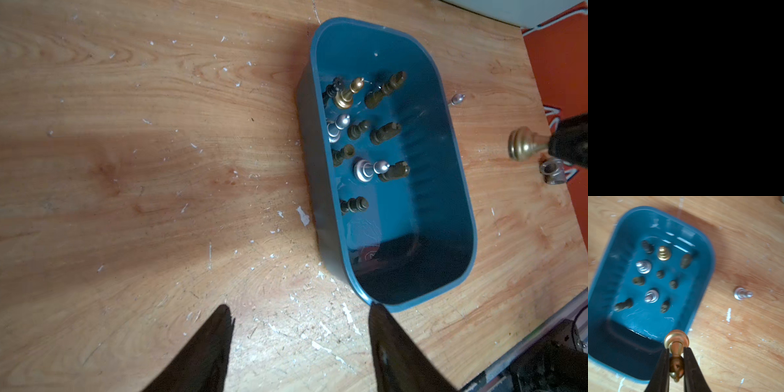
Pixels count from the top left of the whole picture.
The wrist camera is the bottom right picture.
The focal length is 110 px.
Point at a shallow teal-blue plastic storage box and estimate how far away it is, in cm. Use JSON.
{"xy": [594, 301], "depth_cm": 18.6}
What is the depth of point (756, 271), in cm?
23.9
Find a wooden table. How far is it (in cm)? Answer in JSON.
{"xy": [777, 331], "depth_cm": 24.3}
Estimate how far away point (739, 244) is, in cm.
23.7
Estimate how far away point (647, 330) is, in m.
0.238
